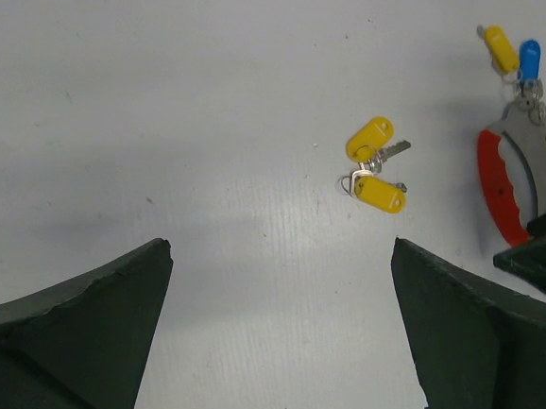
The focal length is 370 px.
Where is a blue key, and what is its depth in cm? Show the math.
Location: (529, 59)
Edges: (529, 81), (530, 39)
Size in pixels = √((530 - 529)² + (81 - 39)²) = 42 px
Real size ≈ 4.1 cm
Depth = focal length · real size / size in pixels = 370 · 4.1 / 42 = 36.1 cm
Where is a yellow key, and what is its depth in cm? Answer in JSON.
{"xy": [498, 47], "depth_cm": 34.7}
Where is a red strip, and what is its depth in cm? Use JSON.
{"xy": [497, 189], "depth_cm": 34.4}
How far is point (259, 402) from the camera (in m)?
0.284
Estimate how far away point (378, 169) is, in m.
0.315
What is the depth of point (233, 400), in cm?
27.9
